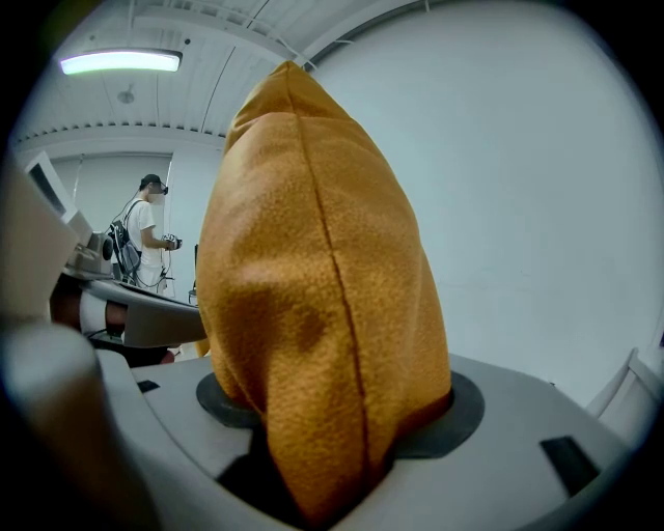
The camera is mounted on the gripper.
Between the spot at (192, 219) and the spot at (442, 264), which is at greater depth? The spot at (192, 219).
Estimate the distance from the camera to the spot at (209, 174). About 193.9 cm.
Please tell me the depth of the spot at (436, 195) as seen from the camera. About 47.4 cm.
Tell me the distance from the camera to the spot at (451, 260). About 46.1 cm.
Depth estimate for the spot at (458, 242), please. About 44.3 cm.
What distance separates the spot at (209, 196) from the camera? About 198.9 cm.
